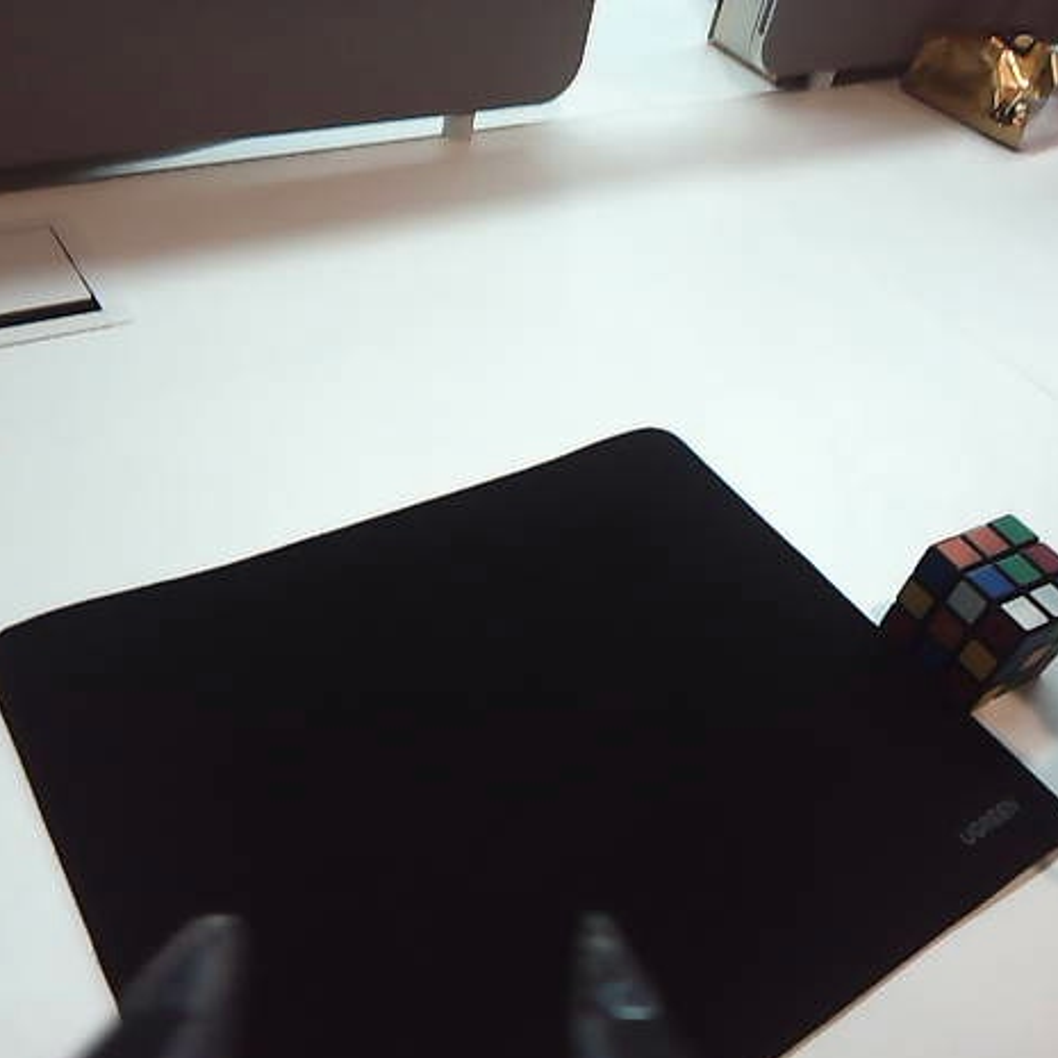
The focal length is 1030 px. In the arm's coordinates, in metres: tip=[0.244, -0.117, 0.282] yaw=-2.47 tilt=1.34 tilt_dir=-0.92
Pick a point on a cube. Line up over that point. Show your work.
Cube: pixel (993, 601)
Spot straight below the gripper: below the image
Offset right in the image ≈ 0.239 m
Offset up in the image ≈ 0.274 m
Image right, in the arm's axes = (cos(yaw), sin(yaw)) = (cos(-2.47), sin(-2.47)) = (-0.783, -0.622)
Image up, in the arm's axes = (-sin(yaw), cos(yaw)) = (0.622, -0.783)
Move = offset right × image right + offset up × image up = 0.239 × (-0.783, -0.622) + 0.274 × (0.622, -0.783) = (-0.017, -0.363) m
New position = tip + move = (0.244, -0.117) + (-0.017, -0.363) = (0.227, -0.480) m
Distance to move = √((-0.017)² + (-0.363)²) = 0.363 m
Lined up to begin with (within 0.02 m)? 0.363 ≥ 0.02, so no
